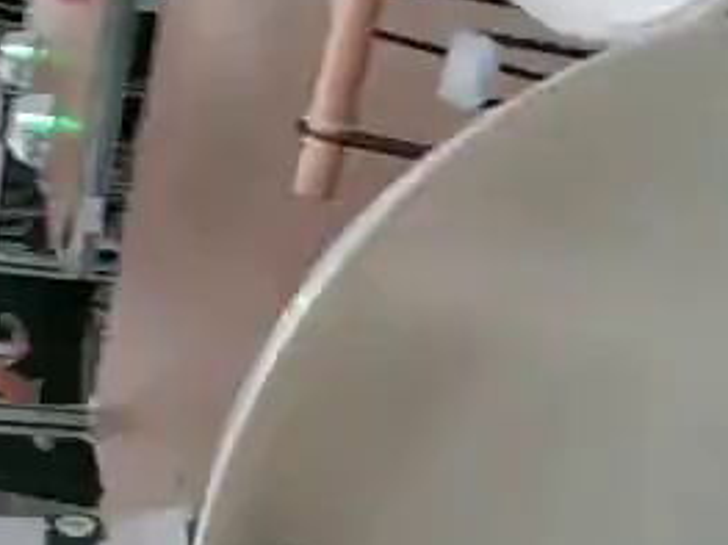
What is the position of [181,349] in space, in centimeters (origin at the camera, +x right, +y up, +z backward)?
(-20.9, -8.8, -120.9)

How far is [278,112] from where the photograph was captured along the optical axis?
97.0 centimetres

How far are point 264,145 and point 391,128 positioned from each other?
288 millimetres

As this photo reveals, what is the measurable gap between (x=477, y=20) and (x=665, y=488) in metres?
0.463

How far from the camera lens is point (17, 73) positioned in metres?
3.298

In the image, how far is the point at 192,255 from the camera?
1.201 metres

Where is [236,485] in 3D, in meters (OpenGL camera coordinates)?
(-0.018, -0.029, -0.146)

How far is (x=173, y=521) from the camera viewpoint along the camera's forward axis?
1.064 m

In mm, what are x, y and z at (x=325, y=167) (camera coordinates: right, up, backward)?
(-13, 34, -346)

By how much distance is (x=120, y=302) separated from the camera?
159.9cm

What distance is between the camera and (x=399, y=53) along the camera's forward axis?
73.0 cm

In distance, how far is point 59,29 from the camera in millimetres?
2848

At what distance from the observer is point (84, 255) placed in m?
2.219

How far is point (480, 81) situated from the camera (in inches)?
11.20
